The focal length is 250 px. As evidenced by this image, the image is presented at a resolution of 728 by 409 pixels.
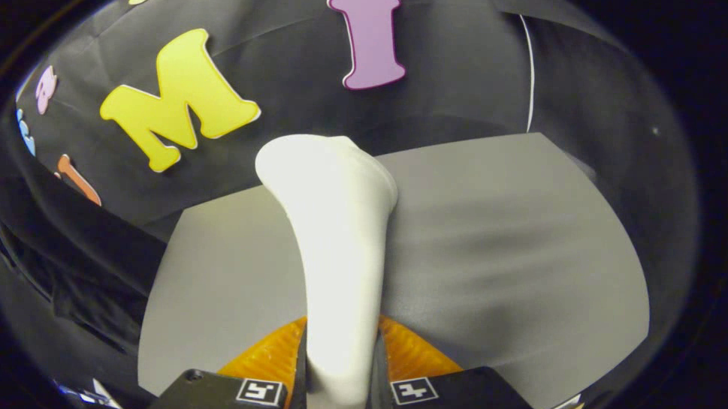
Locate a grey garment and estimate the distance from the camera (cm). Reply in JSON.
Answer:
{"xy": [502, 249], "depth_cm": 18.6}

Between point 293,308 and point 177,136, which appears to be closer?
point 293,308

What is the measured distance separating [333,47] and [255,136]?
28.9 cm

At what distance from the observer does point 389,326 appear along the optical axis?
0.122 m

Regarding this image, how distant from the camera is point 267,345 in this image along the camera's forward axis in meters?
0.094

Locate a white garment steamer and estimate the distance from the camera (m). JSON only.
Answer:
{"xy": [336, 249], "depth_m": 0.141}

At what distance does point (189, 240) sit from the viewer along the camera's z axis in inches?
10.75

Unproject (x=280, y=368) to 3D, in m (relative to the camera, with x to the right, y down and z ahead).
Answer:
(-0.034, 0.078, 0.077)

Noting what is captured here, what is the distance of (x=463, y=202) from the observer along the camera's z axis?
231mm

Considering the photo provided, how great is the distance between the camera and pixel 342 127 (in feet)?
1.923

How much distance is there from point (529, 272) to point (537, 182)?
0.128 m

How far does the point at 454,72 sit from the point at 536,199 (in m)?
0.457

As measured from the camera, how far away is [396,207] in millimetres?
243

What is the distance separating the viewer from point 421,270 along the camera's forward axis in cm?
19.0

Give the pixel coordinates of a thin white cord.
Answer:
(531, 69)

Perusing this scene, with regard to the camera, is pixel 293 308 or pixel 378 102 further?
pixel 378 102

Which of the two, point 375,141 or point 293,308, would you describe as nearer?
point 293,308

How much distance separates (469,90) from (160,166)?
2.687 ft

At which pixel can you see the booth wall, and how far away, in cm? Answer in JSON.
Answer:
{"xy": [442, 76], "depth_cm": 50.8}

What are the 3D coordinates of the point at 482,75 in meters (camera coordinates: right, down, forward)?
(0.294, -0.369, 0.470)

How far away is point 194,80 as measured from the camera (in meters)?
0.342
